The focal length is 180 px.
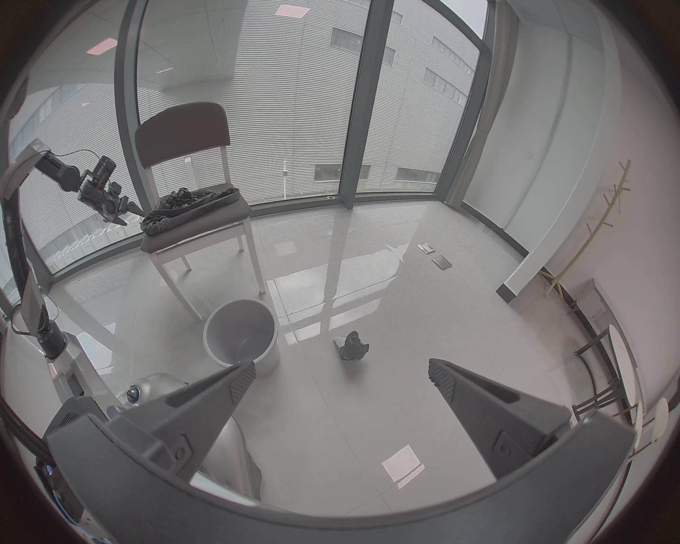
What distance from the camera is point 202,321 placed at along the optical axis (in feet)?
2.293

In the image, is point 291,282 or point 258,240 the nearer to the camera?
point 291,282

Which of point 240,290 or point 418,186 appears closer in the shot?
point 240,290

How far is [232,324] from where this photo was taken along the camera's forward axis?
1.916 ft

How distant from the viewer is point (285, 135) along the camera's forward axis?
1051 millimetres

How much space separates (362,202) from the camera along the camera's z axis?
169.9cm

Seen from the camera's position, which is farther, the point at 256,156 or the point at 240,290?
the point at 256,156

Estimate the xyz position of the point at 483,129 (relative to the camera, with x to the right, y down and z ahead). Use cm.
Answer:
(162.7, -161.6, 139.2)

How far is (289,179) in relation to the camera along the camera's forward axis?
1.303 m

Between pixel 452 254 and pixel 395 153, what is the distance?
1.081 metres

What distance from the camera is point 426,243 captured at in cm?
138.6

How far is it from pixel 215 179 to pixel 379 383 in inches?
59.38

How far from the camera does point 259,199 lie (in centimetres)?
128.6

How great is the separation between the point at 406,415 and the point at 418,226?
145.8 cm

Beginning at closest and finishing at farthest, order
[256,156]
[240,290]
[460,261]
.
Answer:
[240,290] → [256,156] → [460,261]

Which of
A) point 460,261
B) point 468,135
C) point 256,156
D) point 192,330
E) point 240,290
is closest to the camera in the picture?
point 192,330

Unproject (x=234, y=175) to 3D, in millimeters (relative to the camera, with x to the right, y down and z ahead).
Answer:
(-730, -669, 1070)

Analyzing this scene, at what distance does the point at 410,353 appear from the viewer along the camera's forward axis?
29.39 inches

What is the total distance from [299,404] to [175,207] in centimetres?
79.8

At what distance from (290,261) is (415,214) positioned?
4.518 feet

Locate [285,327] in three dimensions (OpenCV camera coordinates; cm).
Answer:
(-23.6, 23.6, 75.8)

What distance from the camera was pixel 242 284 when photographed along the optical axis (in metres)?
0.875

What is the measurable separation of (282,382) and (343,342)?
27.8cm
